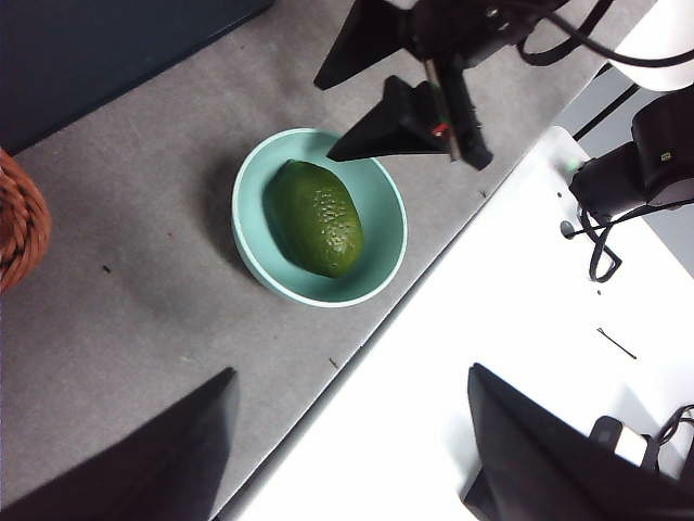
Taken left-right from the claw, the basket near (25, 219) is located 15.7 centimetres left.
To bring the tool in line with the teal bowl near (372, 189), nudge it right.
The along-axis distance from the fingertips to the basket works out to 12.1 centimetres.
